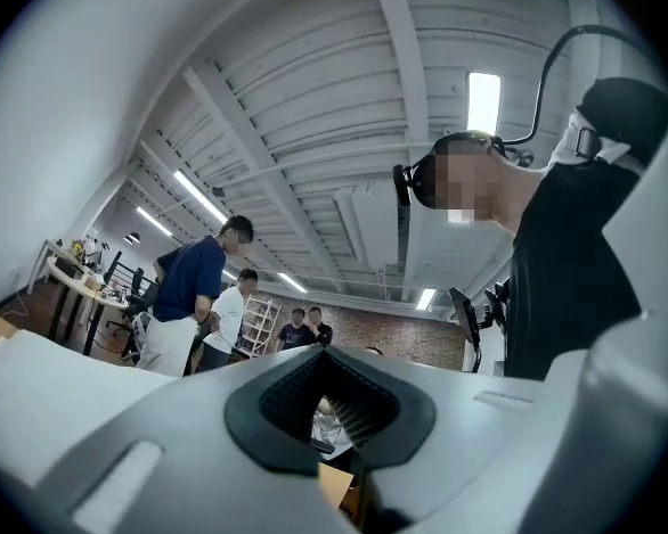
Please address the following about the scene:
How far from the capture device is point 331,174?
1.988 meters

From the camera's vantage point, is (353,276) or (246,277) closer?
(246,277)

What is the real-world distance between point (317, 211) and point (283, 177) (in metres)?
0.759

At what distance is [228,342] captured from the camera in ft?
4.484

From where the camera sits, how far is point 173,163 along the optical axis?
193.5cm

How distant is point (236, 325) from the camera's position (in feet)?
4.822

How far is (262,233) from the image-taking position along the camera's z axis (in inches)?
145.61

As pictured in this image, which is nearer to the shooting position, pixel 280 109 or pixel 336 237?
pixel 280 109

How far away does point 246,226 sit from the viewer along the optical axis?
1090 mm

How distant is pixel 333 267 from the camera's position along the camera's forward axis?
398.2 cm

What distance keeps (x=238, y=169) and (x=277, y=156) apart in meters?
0.749

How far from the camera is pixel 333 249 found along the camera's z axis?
358.1 centimetres

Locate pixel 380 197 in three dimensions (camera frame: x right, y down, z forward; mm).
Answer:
(500, -742, 1743)

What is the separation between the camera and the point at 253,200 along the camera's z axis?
274.0cm

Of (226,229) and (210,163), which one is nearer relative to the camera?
(226,229)

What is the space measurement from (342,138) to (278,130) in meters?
0.726

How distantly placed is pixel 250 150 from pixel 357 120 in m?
1.168

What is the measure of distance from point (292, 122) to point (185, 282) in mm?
1811

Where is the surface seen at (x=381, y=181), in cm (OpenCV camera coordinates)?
(57.6, -101.9, 190.4)

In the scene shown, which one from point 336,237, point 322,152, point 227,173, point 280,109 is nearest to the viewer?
point 280,109

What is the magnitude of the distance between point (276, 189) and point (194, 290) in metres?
1.697

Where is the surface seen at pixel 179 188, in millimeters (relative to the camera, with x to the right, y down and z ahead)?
(-3339, -1724, 2709)

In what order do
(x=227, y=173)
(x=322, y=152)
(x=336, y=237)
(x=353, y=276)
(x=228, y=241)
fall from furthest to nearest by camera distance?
(x=353, y=276), (x=336, y=237), (x=227, y=173), (x=322, y=152), (x=228, y=241)
